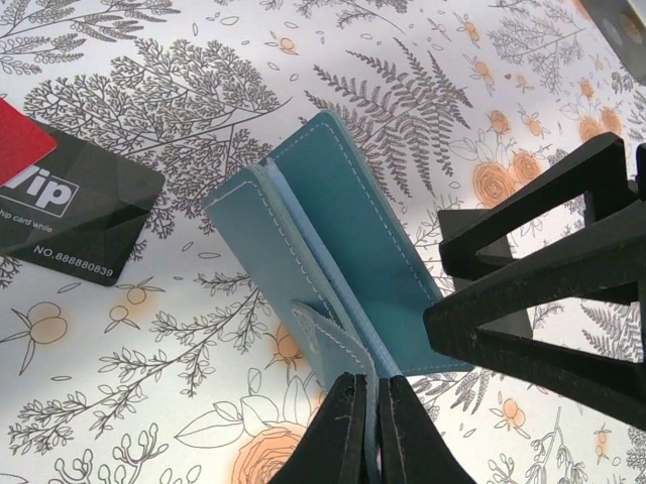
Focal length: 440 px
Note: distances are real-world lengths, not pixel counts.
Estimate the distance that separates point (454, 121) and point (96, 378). 24.6 cm
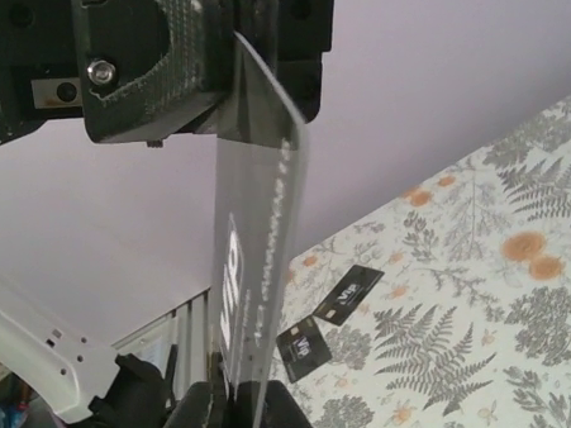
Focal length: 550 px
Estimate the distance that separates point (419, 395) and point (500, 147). 36.3 cm
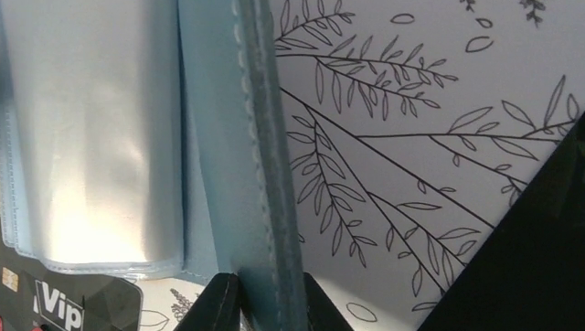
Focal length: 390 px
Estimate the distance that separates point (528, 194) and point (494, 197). 0.6 cm
